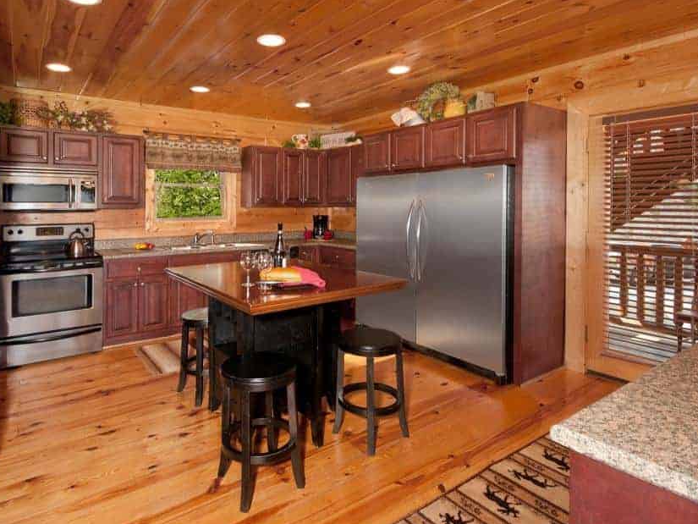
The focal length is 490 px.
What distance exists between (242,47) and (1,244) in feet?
8.81

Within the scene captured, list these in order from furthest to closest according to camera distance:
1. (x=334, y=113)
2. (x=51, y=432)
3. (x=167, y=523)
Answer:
(x=334, y=113) → (x=51, y=432) → (x=167, y=523)

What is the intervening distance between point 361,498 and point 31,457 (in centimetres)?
171

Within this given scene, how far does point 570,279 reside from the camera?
12.8 feet

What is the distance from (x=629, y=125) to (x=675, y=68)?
41cm

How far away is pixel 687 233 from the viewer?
3236 mm

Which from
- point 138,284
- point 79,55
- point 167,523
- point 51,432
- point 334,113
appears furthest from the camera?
point 334,113

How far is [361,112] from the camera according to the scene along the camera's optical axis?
5.50 meters

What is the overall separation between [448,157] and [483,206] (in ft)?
1.80

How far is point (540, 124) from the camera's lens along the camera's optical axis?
11.7 ft

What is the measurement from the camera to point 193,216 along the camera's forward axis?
535cm

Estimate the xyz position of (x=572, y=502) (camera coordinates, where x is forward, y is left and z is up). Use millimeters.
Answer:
(883, -391, -423)

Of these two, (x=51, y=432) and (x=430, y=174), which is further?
(x=430, y=174)

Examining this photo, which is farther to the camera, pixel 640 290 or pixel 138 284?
pixel 138 284

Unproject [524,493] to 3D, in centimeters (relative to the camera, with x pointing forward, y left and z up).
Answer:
(225, -79, -104)

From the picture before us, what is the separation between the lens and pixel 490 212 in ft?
11.7

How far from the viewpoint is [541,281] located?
3738mm

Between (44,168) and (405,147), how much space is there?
10.2ft

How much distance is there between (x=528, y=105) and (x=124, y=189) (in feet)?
11.7

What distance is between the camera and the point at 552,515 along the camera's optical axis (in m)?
2.10

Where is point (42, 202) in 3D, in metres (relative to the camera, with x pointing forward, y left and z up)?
(4.08, 2.65, 0.51)

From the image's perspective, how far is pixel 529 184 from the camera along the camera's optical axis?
353 centimetres

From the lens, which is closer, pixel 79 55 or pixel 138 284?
pixel 79 55
